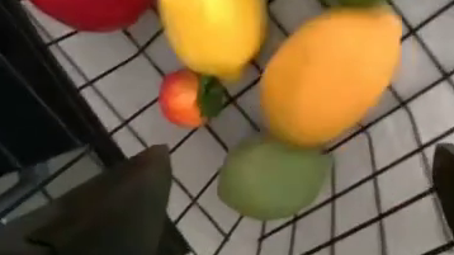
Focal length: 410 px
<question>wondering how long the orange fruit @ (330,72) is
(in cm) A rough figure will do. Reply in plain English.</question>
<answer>About 8 centimeters, I think.</answer>
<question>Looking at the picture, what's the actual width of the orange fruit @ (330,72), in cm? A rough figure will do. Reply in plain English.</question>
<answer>roughly 5 centimeters</answer>
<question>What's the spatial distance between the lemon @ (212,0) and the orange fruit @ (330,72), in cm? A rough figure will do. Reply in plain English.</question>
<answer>Around 6 centimeters.</answer>
